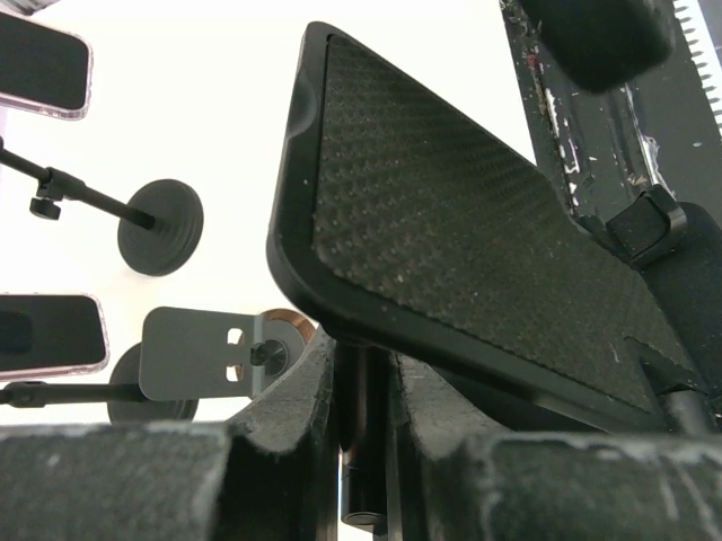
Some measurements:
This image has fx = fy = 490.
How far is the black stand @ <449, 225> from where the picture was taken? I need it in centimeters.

7.4 centimeters.

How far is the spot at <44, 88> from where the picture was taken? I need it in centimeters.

33.1 centimeters.

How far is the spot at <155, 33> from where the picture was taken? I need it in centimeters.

63.9 centimeters.

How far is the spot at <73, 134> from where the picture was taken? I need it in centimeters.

65.9 centimeters.

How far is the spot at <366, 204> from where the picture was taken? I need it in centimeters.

6.6 centimeters.

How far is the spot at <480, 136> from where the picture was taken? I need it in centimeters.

9.9 centimeters.

